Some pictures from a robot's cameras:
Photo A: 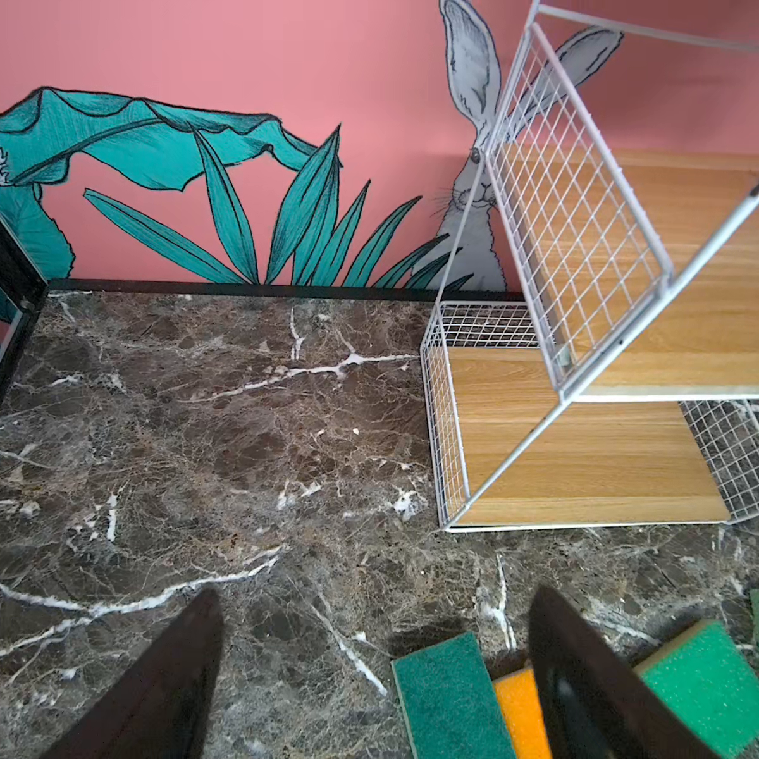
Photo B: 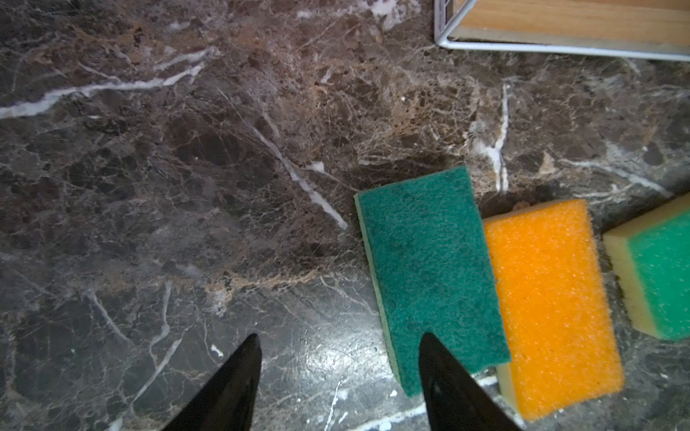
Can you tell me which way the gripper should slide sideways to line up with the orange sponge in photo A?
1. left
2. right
2
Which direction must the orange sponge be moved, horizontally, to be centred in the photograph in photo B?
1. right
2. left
2
